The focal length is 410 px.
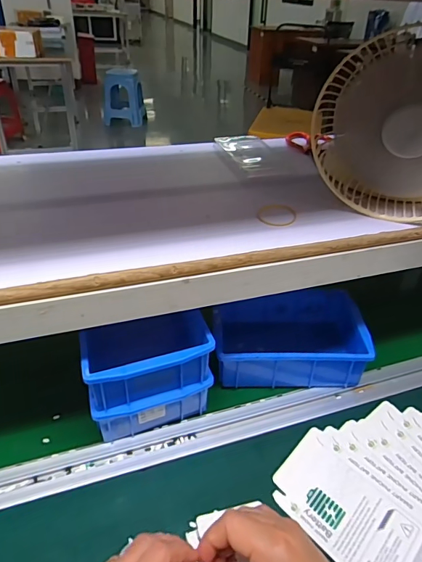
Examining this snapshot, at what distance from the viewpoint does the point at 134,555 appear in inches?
12.28

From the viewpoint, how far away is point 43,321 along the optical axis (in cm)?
36.4

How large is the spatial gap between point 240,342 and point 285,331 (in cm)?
7.3

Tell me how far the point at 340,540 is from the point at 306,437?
97mm

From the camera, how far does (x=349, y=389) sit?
54.6cm

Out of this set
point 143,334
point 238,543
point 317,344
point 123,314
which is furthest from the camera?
point 317,344

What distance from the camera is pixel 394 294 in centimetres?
100.2

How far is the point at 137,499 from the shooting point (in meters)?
0.435

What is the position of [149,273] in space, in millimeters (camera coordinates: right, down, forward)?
(-54, -8, 365)

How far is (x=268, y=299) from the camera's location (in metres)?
0.608

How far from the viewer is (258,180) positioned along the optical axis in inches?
20.33

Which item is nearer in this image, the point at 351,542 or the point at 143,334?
the point at 351,542

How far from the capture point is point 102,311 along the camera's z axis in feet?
1.234

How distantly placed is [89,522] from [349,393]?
32.8 cm

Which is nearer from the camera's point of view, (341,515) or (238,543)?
(238,543)

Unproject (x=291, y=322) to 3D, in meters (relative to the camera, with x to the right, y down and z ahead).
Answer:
(0.122, 0.059, 0.621)

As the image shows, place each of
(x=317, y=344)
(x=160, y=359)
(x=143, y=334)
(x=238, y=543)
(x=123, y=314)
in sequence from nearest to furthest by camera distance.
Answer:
(x=238, y=543) → (x=123, y=314) → (x=160, y=359) → (x=143, y=334) → (x=317, y=344)

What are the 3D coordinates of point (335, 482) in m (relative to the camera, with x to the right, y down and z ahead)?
(0.128, 0.202, 0.440)

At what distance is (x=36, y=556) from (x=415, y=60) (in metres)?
0.576

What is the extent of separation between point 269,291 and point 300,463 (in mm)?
191

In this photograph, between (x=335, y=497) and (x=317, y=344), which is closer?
(x=335, y=497)

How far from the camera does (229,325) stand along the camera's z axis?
60.1cm

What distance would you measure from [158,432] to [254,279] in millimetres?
226
